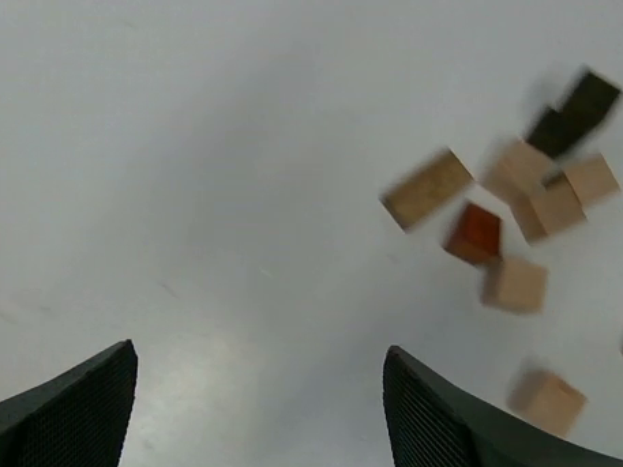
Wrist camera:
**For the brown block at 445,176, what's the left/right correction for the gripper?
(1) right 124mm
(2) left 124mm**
(1)

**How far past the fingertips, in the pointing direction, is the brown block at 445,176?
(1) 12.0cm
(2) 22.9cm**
(2)

